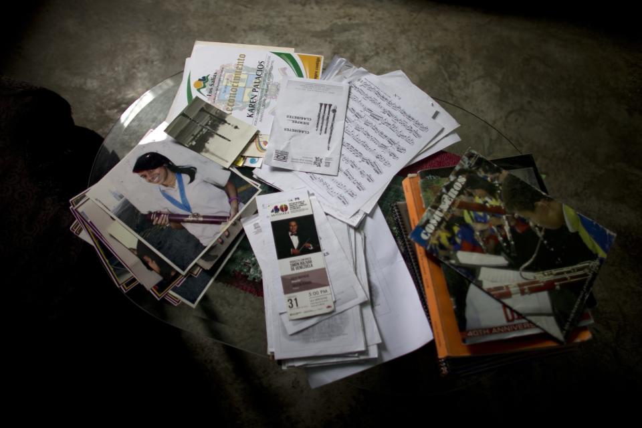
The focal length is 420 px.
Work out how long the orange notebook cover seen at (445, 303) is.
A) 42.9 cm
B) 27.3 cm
B

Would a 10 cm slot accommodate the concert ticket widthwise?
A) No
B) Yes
B

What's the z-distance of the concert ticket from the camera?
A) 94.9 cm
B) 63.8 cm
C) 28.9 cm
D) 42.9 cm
B

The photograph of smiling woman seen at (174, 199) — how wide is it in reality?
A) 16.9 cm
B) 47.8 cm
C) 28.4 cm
A

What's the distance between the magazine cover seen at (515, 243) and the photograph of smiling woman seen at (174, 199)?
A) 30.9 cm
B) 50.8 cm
B

